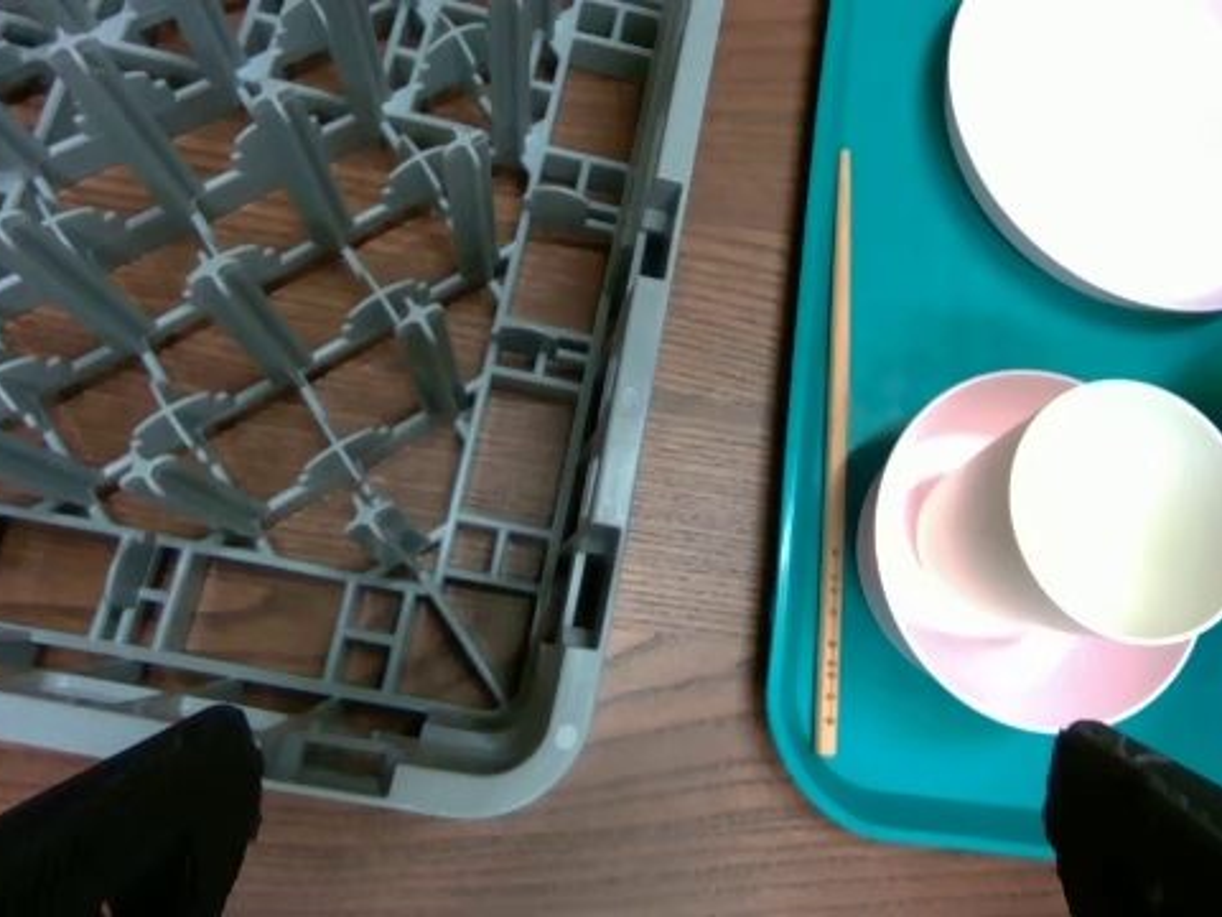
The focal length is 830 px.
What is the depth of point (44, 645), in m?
0.248
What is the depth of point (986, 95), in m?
0.352
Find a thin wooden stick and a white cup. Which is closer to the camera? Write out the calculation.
Thin wooden stick: at (833, 569), depth ≈ 30.5 cm
White cup: at (1088, 526), depth ≈ 23.1 cm
Compare the depths: 23.1 < 30.5
Closer to the camera: white cup
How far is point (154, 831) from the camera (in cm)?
7.5
